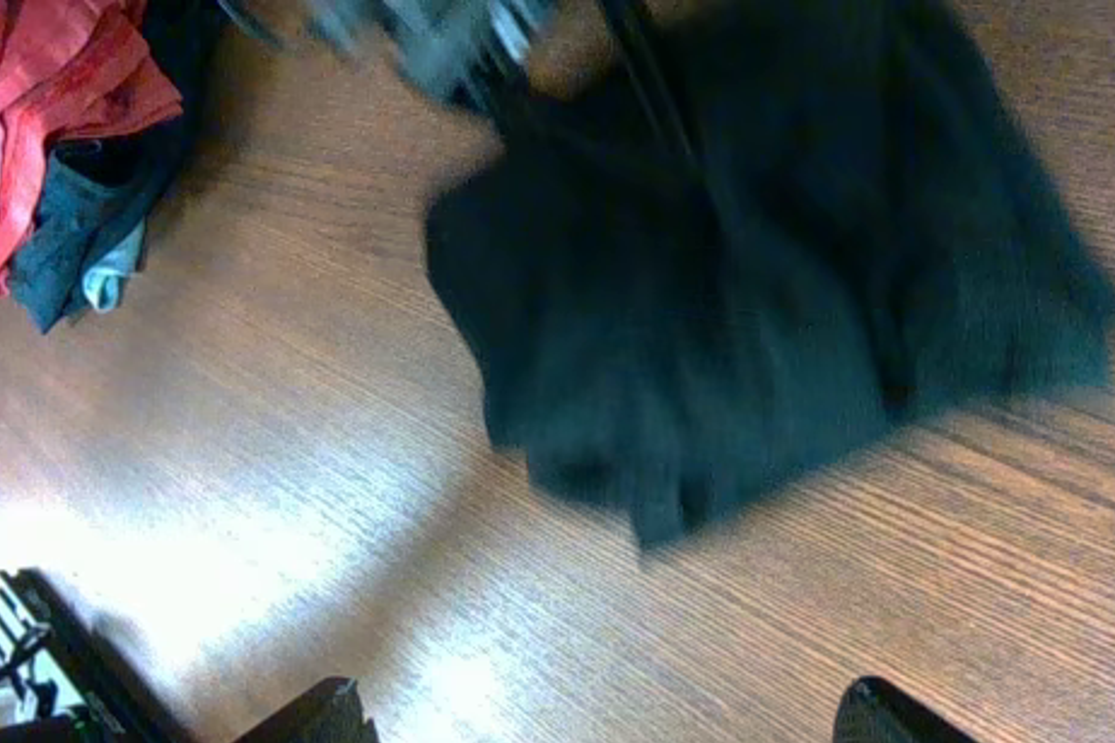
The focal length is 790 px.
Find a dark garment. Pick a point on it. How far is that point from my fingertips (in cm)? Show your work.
Where the fingertips would meet: at (596, 719), depth ≈ 9.5 cm
Dark garment: at (720, 314), depth ≈ 26.2 cm
Ahead = object depth − fingertip depth = 26.2 − 9.5 = 16.7 cm
Right of the fingertips ≈ 4.1 cm
Down from the fingertips ≈ -7.4 cm
Distance = √(ahead² + right² + down²) = √(16.7² + 4.1² + (-7.4)²) = 18.7 cm
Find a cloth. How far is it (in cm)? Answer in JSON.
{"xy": [104, 278], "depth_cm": 51.9}
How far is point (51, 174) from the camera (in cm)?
43.6
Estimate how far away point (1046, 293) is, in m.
0.214
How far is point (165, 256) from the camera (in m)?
0.497
